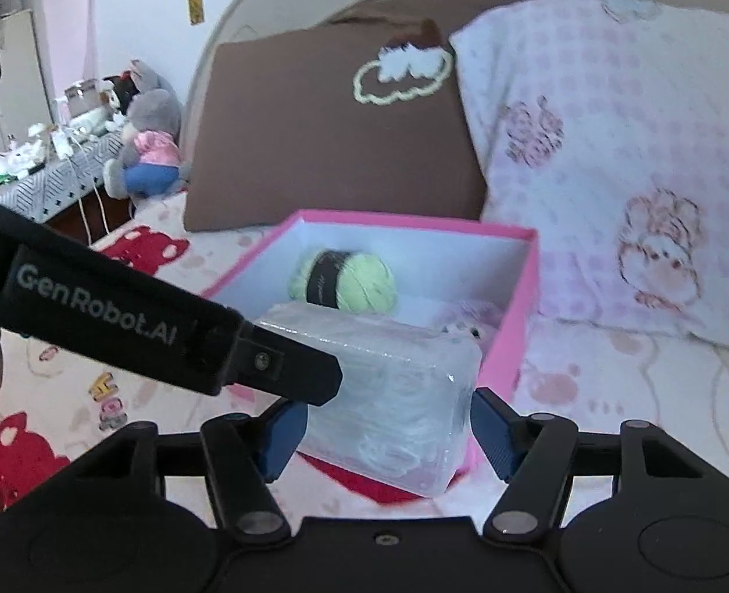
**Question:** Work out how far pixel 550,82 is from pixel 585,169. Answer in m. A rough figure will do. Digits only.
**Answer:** 0.10

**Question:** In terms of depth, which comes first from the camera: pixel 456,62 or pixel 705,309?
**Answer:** pixel 705,309

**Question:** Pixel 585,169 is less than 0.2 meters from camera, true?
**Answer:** no

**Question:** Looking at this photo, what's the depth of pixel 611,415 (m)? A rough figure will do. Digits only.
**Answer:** 0.32

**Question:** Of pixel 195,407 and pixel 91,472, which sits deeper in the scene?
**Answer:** pixel 195,407

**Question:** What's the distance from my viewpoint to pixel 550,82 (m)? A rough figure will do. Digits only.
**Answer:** 0.38

